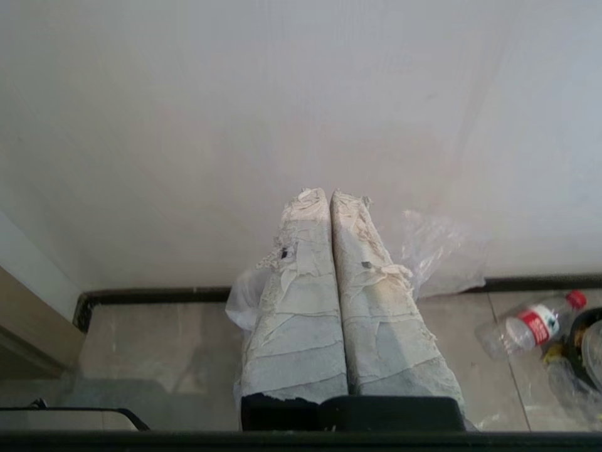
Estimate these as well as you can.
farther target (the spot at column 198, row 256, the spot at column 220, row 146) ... the spot at column 198, row 256
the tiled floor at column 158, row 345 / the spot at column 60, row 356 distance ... 6.9 in
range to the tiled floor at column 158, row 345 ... 31.6 in
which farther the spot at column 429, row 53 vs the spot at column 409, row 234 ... the spot at column 409, row 234
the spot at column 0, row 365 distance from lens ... 27.4 in
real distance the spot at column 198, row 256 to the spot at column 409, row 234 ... 14.9 in
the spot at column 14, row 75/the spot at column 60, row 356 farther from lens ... the spot at column 60, row 356
